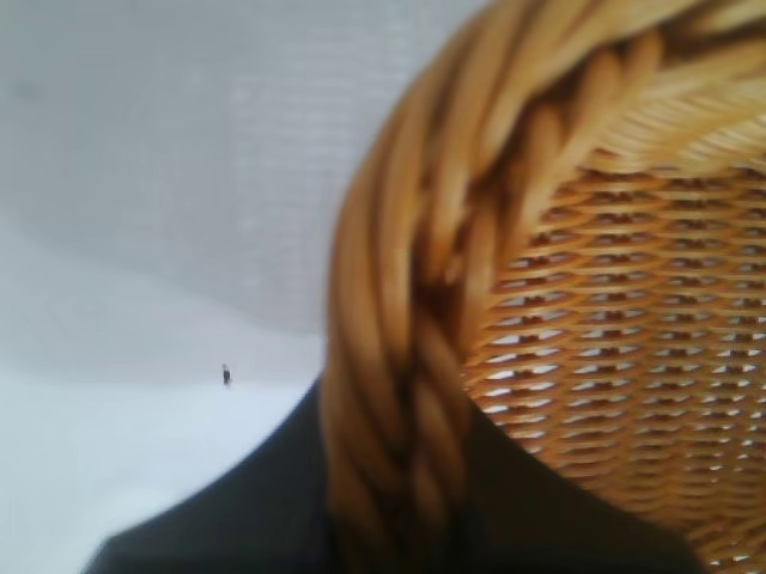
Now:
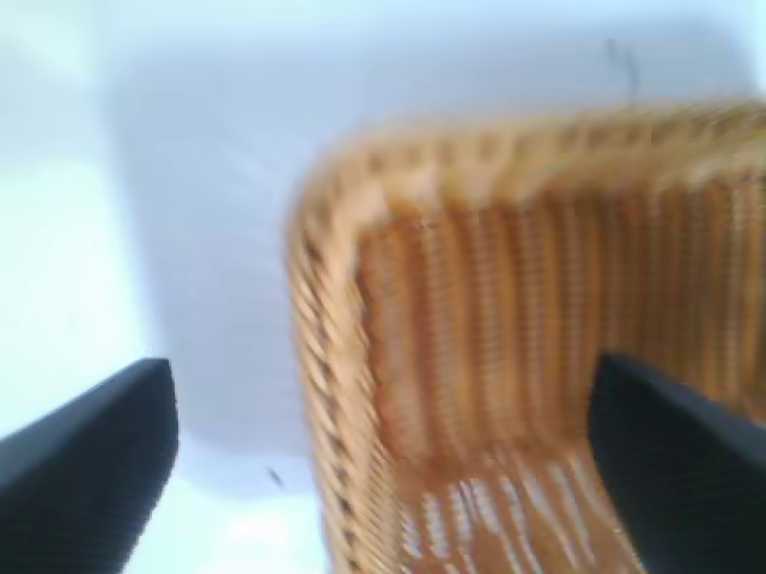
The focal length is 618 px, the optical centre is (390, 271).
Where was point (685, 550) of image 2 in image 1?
on the gripper
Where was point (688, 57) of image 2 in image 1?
out of view
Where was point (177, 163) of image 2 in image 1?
out of view
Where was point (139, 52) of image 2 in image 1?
out of view
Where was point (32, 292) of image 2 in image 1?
out of view
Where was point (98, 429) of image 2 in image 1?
on the gripper
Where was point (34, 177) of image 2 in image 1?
out of view
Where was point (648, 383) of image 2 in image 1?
on the gripper
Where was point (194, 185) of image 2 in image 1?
out of view
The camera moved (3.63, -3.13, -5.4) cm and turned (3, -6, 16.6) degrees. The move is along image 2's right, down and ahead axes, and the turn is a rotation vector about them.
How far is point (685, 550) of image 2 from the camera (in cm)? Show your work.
Same point in image 1: it moves with the camera, so can't triangulate
Estimated depth: about 9.2 cm
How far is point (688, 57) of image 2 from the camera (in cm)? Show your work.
Same point in image 1: out of view, so can't triangulate
Estimated depth: about 28.2 cm
